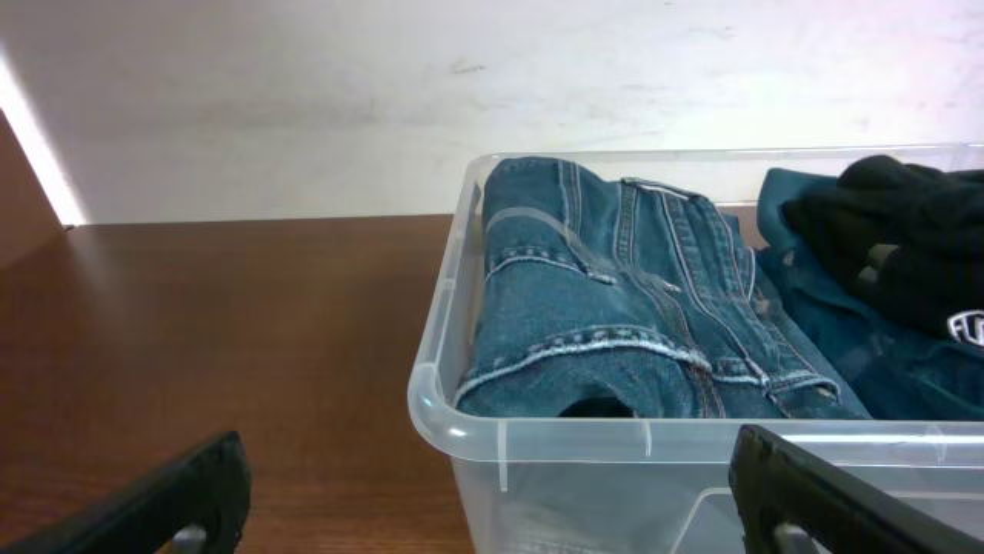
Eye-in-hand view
Query: how far forward along the gripper's pointing direction is the black garment located at (889, 228) relative to the finger tips
Result: 20.6 centimetres
Query: How much farther forward along the gripper's pointing direction is the container located at (600, 485) than the fingertips?
Result: 6.4 centimetres
Query: how far left right up down to get on the container located at (600, 485)
Result: 4.0 centimetres to the right / 8.0 centimetres down
Query: The gripper needs to line up with the blue cloth located at (914, 374); what side-to-side move does that take?
Result: 21.3 centimetres to the right
Query: Could you work out how far sideways the hand must move to line up with the black garment located at (889, 228)?
Result: 23.4 centimetres to the right
Query: Given the gripper's current pointing direction, how far ahead of the fingertips is the blue cloth located at (914, 374)?
Result: 13.4 centimetres
